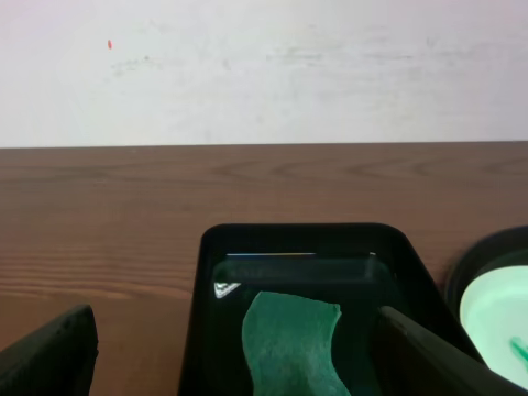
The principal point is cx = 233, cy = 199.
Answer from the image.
Q: From the spot where the gripper fingertips meet, where is the rough green sponge? I want three numbers in cm, along the camera axes x right, y up, z forward.
A: 4.1, -5.4, 16.3
